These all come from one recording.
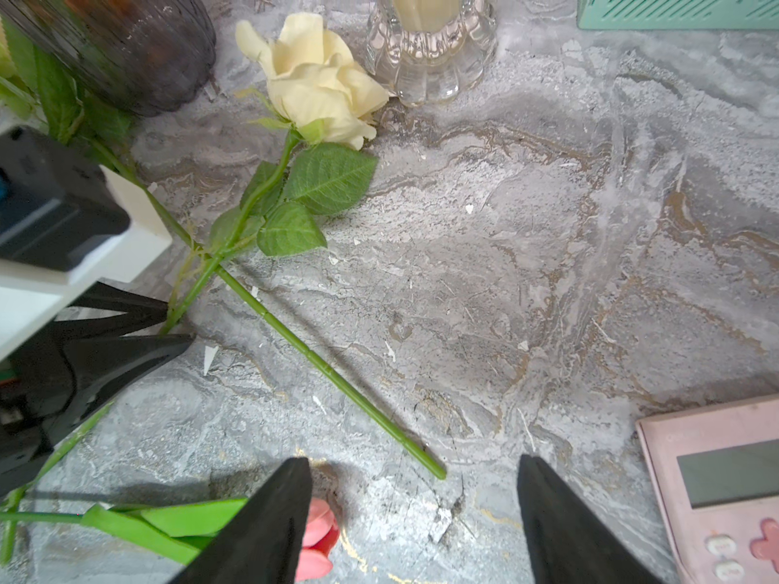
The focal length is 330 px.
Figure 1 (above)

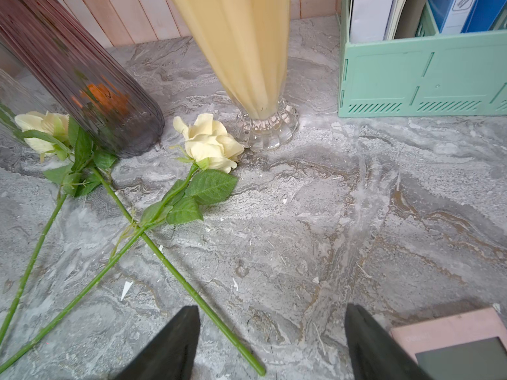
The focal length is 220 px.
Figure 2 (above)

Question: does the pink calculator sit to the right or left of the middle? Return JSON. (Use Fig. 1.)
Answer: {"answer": "right"}

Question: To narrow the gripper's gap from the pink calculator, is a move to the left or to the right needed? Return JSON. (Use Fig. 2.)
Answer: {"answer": "right"}

